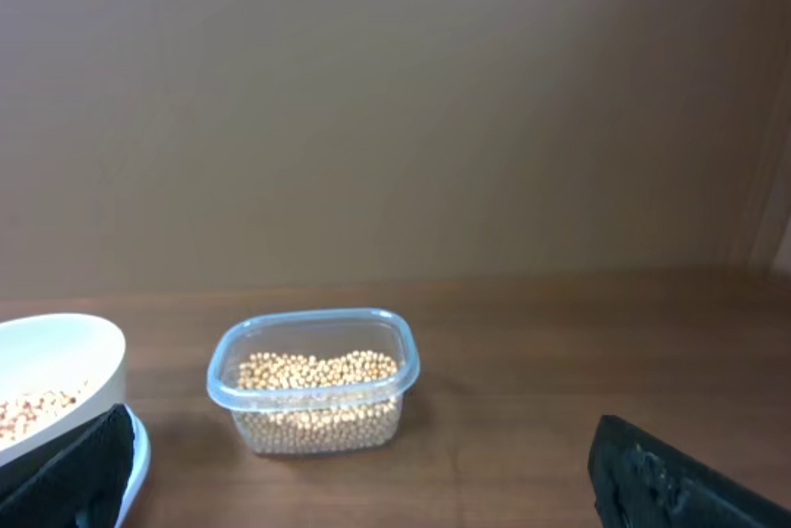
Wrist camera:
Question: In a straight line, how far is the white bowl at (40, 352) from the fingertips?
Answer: approx 39.2 centimeters

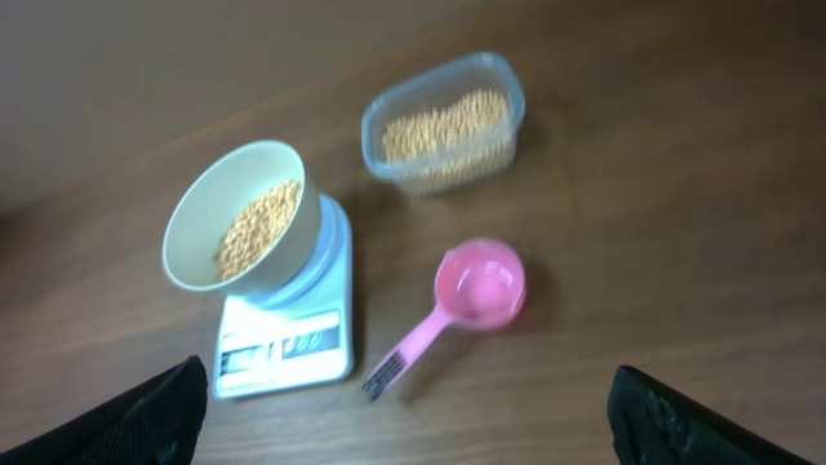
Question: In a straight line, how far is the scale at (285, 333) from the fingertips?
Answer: approx 33.9 centimeters

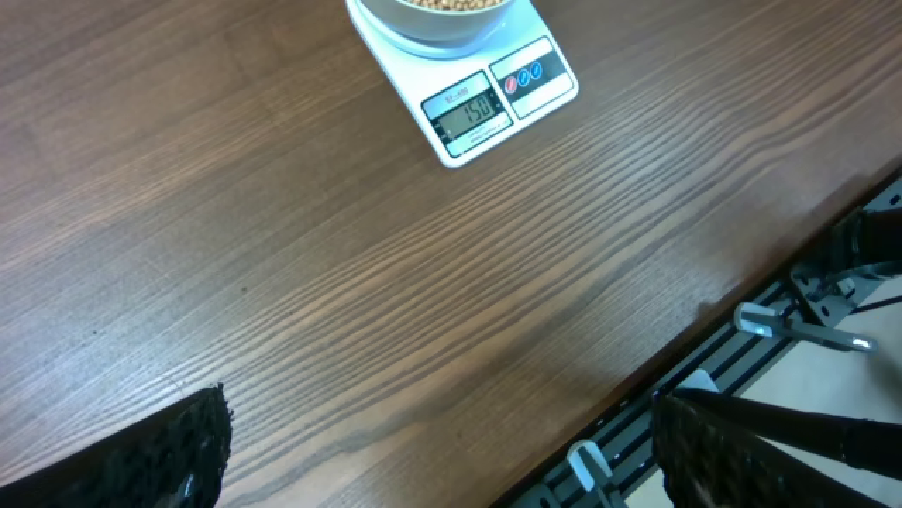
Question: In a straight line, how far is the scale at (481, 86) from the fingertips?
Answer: approx 35.2 centimeters

